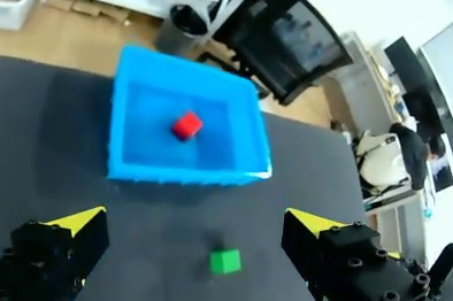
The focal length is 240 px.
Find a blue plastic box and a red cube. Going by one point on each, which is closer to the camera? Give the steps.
Blue plastic box: pixel (158, 87), depth ≈ 38.0 cm
Red cube: pixel (186, 128), depth ≈ 34.5 cm
Compare the depths: 34.5 < 38.0
Answer: red cube
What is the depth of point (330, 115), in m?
2.360
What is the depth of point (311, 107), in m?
2.156
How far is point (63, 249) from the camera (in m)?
0.065
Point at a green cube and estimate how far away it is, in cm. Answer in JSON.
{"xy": [224, 261], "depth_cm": 28.7}
